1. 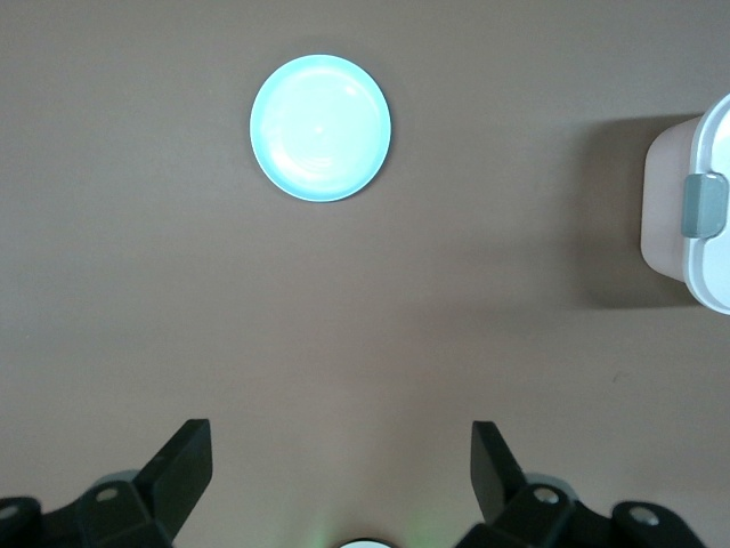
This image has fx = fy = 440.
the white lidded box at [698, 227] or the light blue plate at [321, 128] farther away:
The light blue plate.
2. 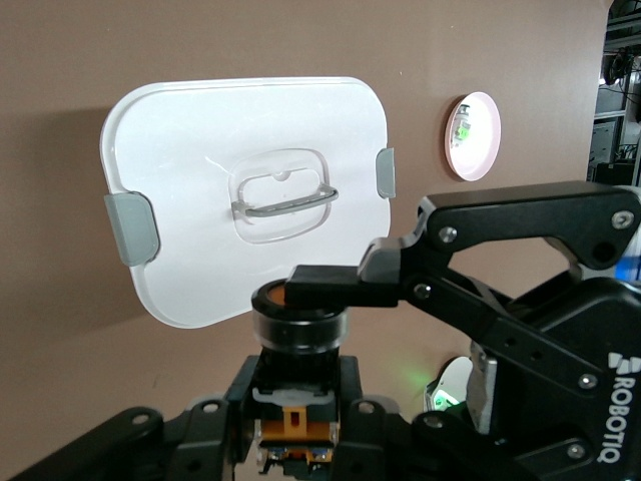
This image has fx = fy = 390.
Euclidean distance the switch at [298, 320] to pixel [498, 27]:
37.1 inches.
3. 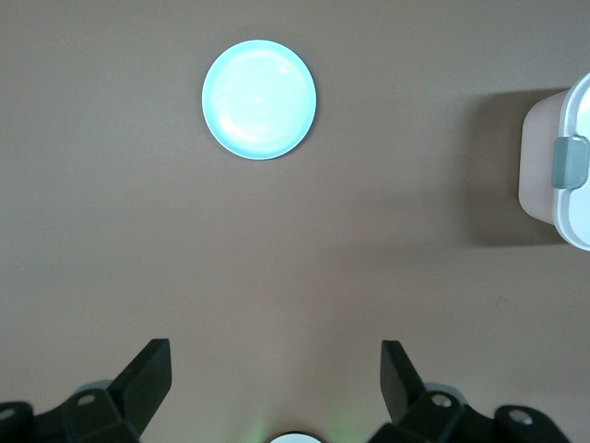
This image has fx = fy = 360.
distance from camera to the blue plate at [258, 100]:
23.1 inches.
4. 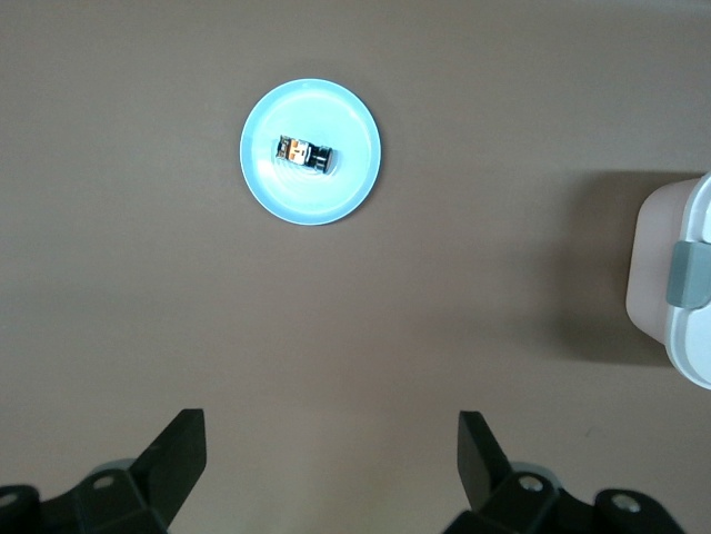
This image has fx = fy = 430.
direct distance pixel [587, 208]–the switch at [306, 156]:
14.6 inches.
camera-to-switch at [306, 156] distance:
21.2 inches.
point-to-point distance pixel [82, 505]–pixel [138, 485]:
0.6 inches.
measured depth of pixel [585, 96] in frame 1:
22.7 inches.
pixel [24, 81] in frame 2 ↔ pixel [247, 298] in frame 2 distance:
12.6 inches.
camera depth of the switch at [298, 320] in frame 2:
4.8 inches.
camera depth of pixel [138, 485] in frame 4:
4.4 inches.
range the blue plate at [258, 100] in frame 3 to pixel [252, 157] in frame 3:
3.7 inches.
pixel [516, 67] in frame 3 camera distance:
22.4 inches.
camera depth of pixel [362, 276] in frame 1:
24.8 inches.
